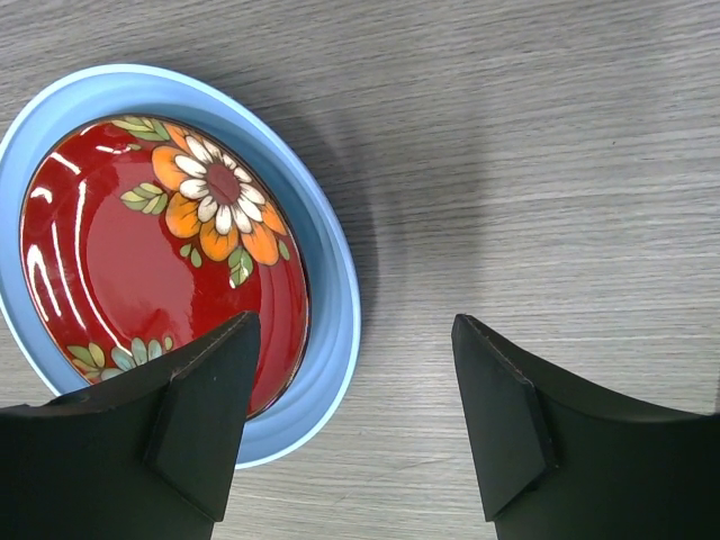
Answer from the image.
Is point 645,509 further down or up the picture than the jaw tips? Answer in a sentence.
Point 645,509 is further down in the picture.
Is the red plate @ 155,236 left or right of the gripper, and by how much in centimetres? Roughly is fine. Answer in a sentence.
Seen from the wrist camera, the red plate @ 155,236 is offset from the fingertips by 10 centimeters left.
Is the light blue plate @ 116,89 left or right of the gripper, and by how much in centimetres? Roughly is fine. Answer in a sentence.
Seen from the wrist camera, the light blue plate @ 116,89 is offset from the fingertips by 10 centimeters left.
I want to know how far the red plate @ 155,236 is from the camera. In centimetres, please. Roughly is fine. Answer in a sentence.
Measured from the camera, the red plate @ 155,236 is 21 centimeters away.
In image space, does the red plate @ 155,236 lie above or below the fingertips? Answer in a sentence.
The red plate @ 155,236 appears above the fingertips in the shot.
